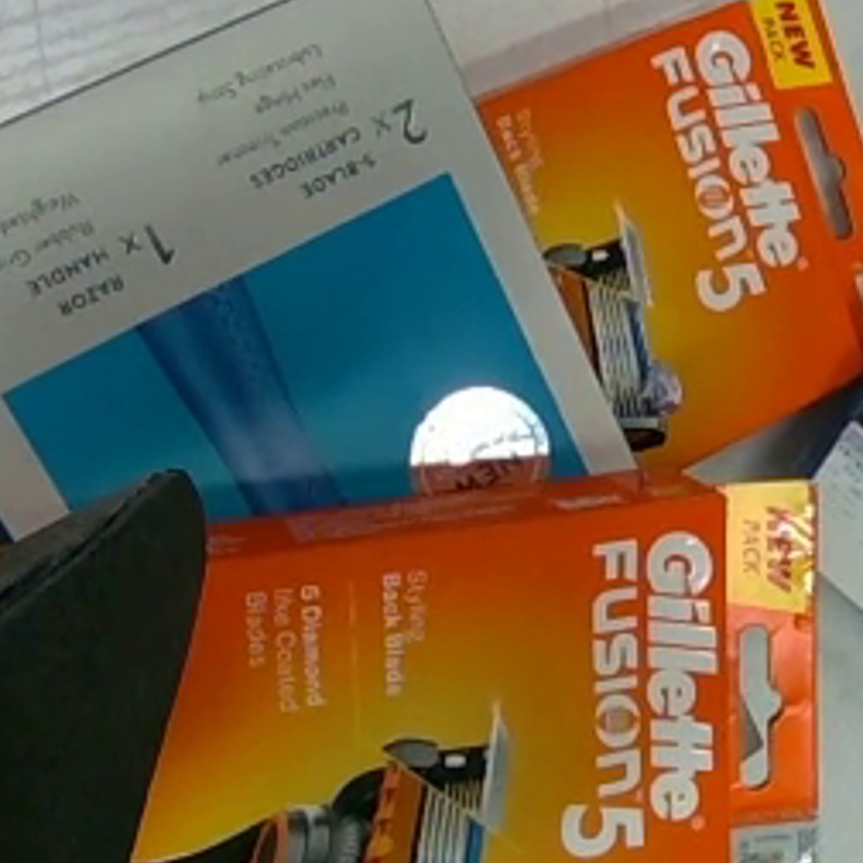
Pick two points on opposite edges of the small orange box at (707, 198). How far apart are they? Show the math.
Real size ≈ 9.9 cm
Endpoints: (642, 35), (793, 413)
Size in the image = √((793 - 642)² + (413 - 35)²) = 407 px
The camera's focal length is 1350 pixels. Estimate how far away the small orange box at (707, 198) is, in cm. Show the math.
Distance from the camera = focal length · real size / size in the image = 1350 · 9.9 / 407 = 32.8 cm
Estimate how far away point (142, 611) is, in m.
0.130
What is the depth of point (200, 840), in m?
0.229
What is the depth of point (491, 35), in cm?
32.2
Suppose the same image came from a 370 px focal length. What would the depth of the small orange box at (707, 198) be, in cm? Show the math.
Distance from the camera = focal length · real size / size in the image = 370 · 9.9 / 407 = 9.0 cm
